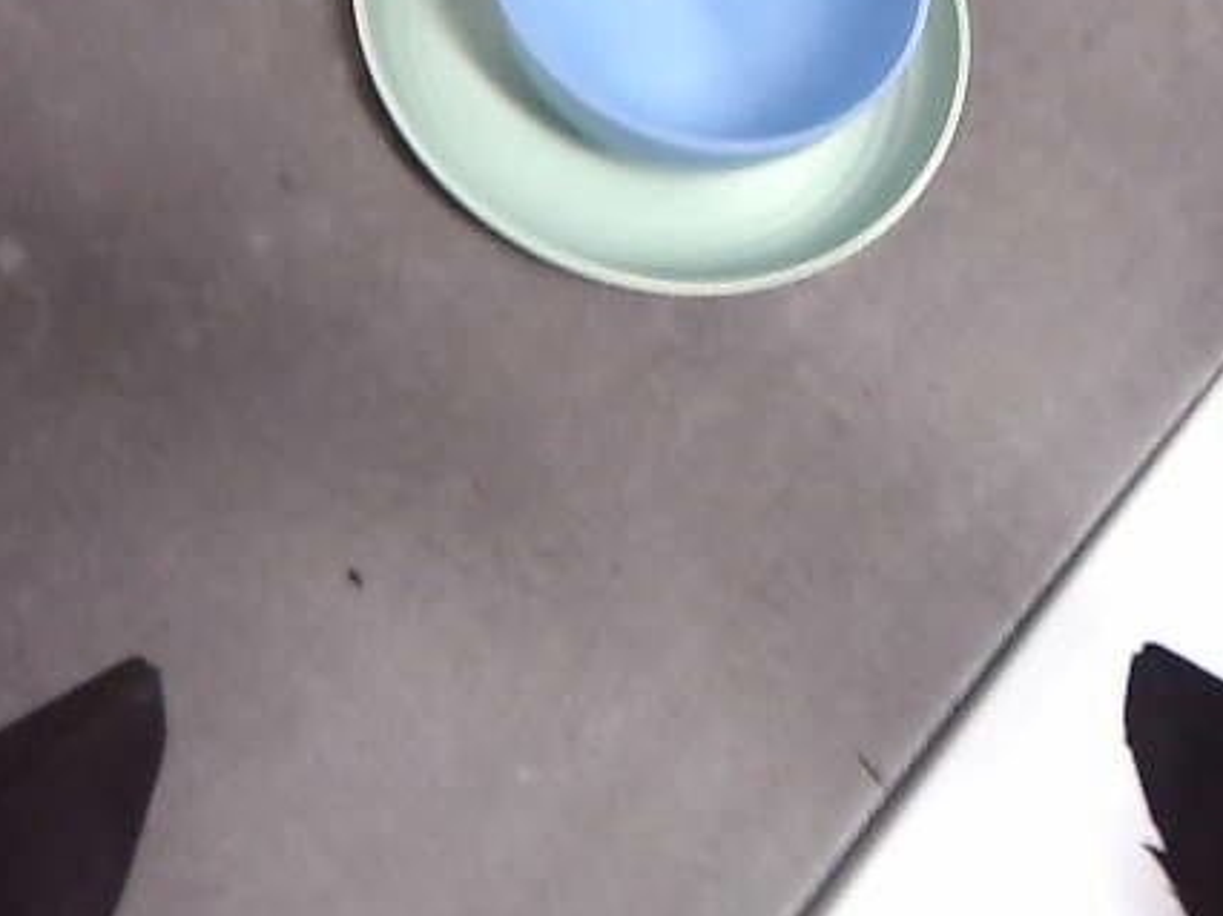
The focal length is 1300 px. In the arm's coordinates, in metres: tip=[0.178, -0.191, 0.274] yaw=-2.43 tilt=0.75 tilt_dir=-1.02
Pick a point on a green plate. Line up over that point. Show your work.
Green plate: pixel (650, 228)
Spot straight below the gripper: (523, 829)
Error right in the picture: about 0.034 m
Error up in the picture: about 0.180 m
Picture right, in the arm's axes = (cos(yaw), sin(yaw)) = (cos(-2.43), sin(-2.43)) = (-0.757, -0.653)
Picture up, in the arm's axes = (-sin(yaw), cos(yaw)) = (0.653, -0.757)
Move = error right * picture right + error up * picture up = 0.034 * (-0.757, -0.653) + 0.180 * (0.653, -0.757) = (0.092, -0.158) m
New position = tip + move = (0.178, -0.191) + (0.092, -0.158) = (0.270, -0.349) m
Distance to move = sqrt(0.092^2 + (-0.158)^2) = 0.183 m
Already lined up (within 0.02 m)? 0.183 >= 0.02, so no
